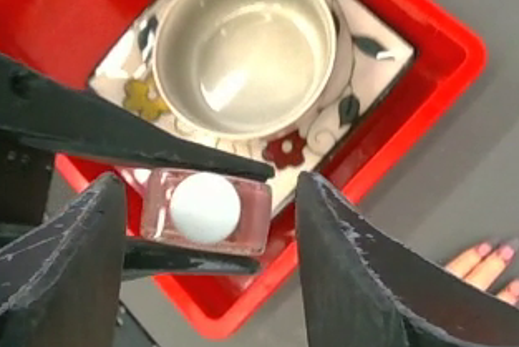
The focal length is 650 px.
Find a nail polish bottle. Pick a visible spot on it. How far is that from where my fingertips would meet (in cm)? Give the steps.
Where the fingertips would meet: at (210, 183), depth ≈ 14.9 cm
Nail polish bottle: at (211, 213), depth ≈ 17.4 cm
Ahead = object depth − fingertip depth = 17.4 − 14.9 = 2.5 cm
Right of the fingertips ≈ 0.0 cm
Down from the fingertips ≈ 1.1 cm
Distance = √(ahead² + right² + down²) = √(2.5² + 0.0² + 1.1²) = 2.7 cm
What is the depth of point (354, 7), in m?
0.540
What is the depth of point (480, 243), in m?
0.502
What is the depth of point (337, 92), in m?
0.530
